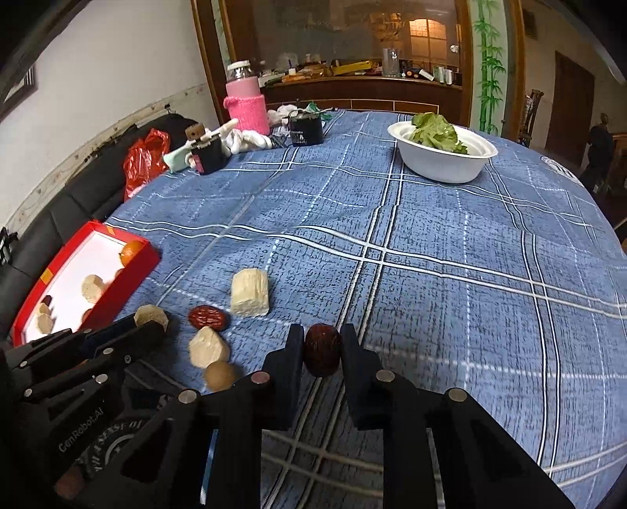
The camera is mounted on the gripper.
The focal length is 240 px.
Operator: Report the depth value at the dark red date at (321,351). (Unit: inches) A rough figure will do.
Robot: 4
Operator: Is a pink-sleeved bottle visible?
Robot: Yes
